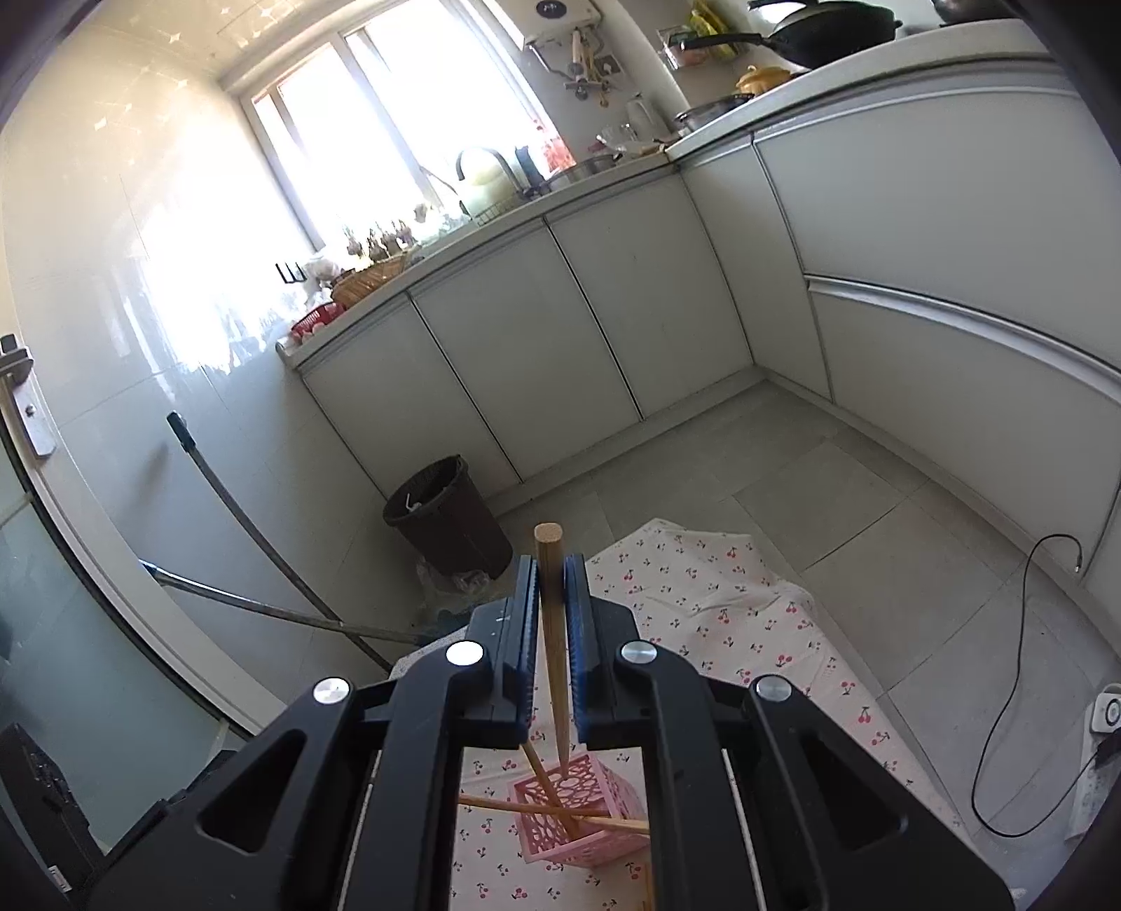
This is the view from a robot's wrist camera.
Input: Moving the basket near (368, 279) the greatest distance sideways to touch a side border, which border, right or left, would it touch? Format: JSON
Output: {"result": "right"}
Input: If you were moving the basket near (368, 279) instead, would you move it right or left, as the camera sees it, to put it dead centre? Format: JSON
Output: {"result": "right"}
